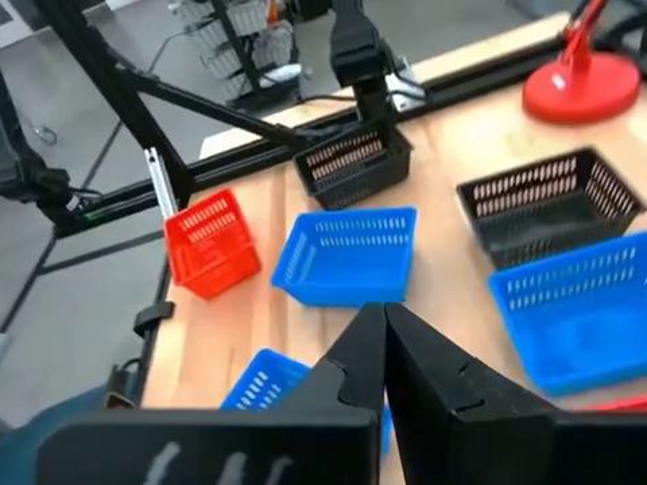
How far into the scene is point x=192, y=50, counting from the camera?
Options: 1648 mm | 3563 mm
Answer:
3563 mm
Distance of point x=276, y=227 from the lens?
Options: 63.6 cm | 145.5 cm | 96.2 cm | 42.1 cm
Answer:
63.6 cm
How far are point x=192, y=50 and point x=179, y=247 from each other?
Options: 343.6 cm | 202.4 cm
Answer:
343.6 cm
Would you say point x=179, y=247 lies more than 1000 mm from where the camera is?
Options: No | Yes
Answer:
No
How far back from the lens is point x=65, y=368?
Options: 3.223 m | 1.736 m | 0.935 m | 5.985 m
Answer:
1.736 m
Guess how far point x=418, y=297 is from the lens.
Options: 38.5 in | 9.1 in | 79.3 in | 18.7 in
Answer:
18.7 in
